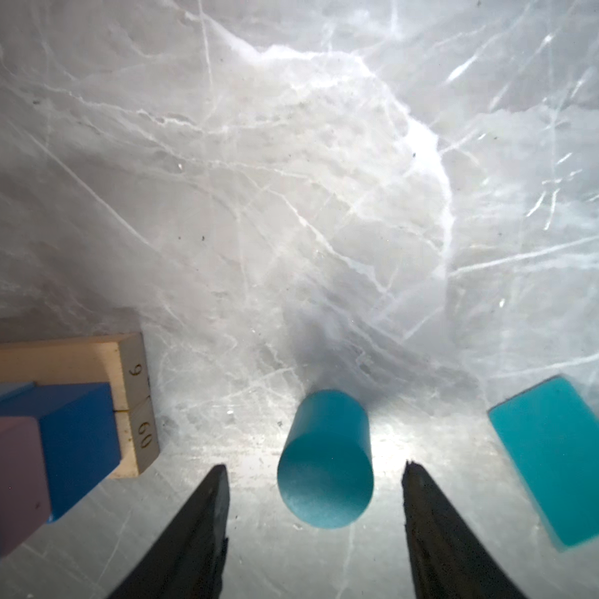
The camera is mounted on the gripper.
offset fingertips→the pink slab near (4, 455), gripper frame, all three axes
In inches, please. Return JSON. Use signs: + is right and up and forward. {"right_in": -3.1, "up_in": 0.5, "forward_in": -0.1}
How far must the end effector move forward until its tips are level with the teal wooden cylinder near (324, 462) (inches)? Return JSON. {"result_in": 0.3}
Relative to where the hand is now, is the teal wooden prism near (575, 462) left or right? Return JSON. {"result": "right"}
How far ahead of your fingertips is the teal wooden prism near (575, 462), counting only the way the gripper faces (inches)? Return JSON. {"result_in": 0.4}
